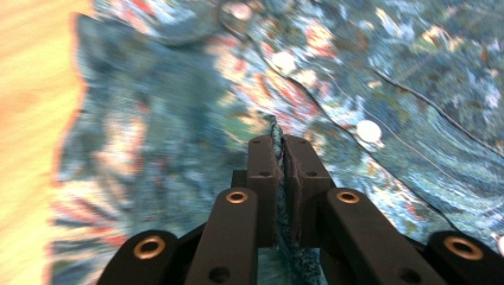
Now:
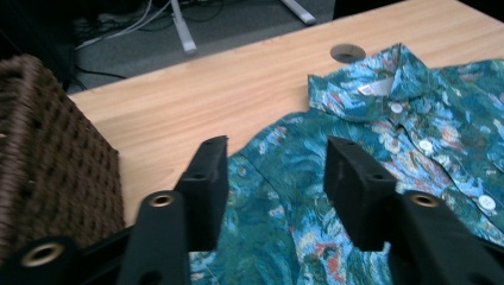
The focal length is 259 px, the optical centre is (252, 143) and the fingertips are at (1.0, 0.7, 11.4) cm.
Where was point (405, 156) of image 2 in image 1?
[253, 83]
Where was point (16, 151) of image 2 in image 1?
out of view
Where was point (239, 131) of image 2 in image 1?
out of view
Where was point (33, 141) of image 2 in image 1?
out of view
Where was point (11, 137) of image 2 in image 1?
out of view
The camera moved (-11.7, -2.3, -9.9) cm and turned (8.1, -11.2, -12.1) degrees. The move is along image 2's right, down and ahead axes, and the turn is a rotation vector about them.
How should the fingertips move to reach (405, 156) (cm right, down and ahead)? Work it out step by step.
Match in image 1: (253, 83)
Lens distortion: small
Corrected for the turn = (253, 83) rotated by (-8.1, 11.2, 12.1) degrees = (312, 126)
Shift in x = 312 - 405 = -93 px
Pixels from centre = 312 - 252 = 60 px
Depth = (focal length * move right - pixels from centre * move ahead) / shift = (259 * (-11.7) - 60 * (-9.9)) / (-93) = (-3030.3 - (-594)) / (-93) = -2436.3 / (-93) = 26.2 cm
Right of the camera: about 15.7 cm
Down from the camera: about 1.3 cm
Offset = (right, down, depth) - fingertips = (15.7, 1.3, 26.2) - (1.0, 0.7, 11.4) = (14.7, 0.6, 14.8) cm
Between the fingers? no
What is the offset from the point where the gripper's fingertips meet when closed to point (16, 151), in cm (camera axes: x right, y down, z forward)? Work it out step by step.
Match in image 1: out of view, so can't triangulate
Estimated depth: about 13.4 cm
Right of the camera: about -12.4 cm
Down from the camera: about 0.4 cm
Offset = (right, down, depth) - fingertips = (-12.4, 0.4, 13.4) - (1.0, 0.7, 11.4) = (-13.4, -0.3, 2.0) cm
Between the fingers? no
